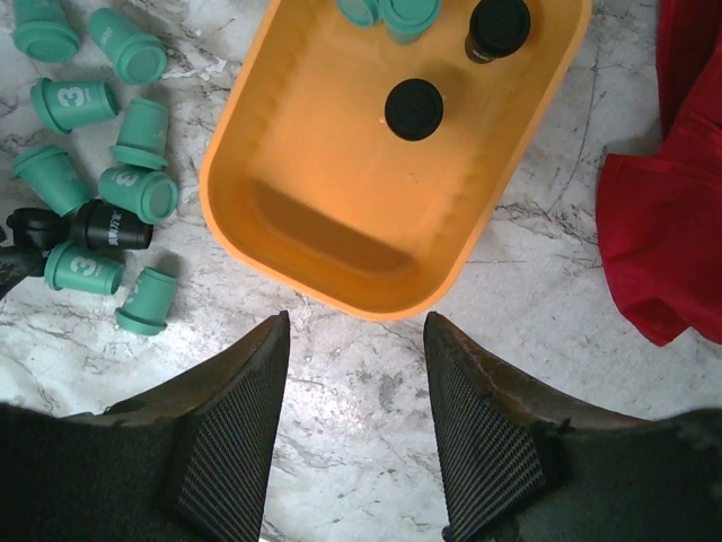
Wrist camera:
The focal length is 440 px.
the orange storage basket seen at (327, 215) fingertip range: 0.183 meters
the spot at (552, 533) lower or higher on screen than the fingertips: lower
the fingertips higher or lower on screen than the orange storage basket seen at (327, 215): lower
